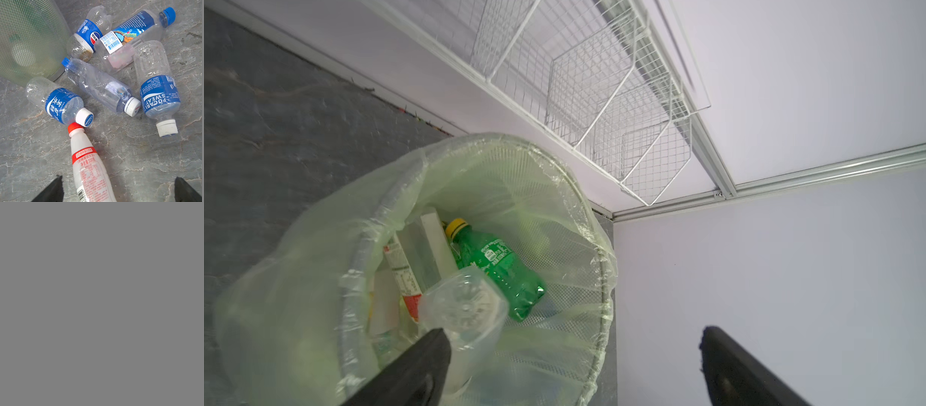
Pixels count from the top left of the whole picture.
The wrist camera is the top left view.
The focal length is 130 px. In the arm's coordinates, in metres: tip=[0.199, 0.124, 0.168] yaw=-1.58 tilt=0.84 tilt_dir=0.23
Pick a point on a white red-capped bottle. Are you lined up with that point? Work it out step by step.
White red-capped bottle: pixel (91, 180)
Spot straight below the gripper: (139, 169)
Offset right in the picture ~ -0.068 m
Offset up in the picture ~ -0.011 m
Picture right, in the arm's axes = (cos(yaw), sin(yaw)) = (cos(-1.58), sin(-1.58)) = (-0.009, -1.000)
Picture up, in the arm's axes = (-sin(yaw), cos(yaw)) = (1.000, -0.009)
Move = offset right * picture right + offset up * picture up = -0.068 * (-0.009, -1.000) + (-0.011) * (1.000, -0.009) = (-0.010, 0.068) m
Goal = tip + move = (0.199, 0.124) + (-0.010, 0.068) = (0.189, 0.192) m
Distance to move = sqrt((-0.010)**2 + 0.068**2) = 0.069 m
Lined up (within 0.02 m)? 0.069 >= 0.02, so no
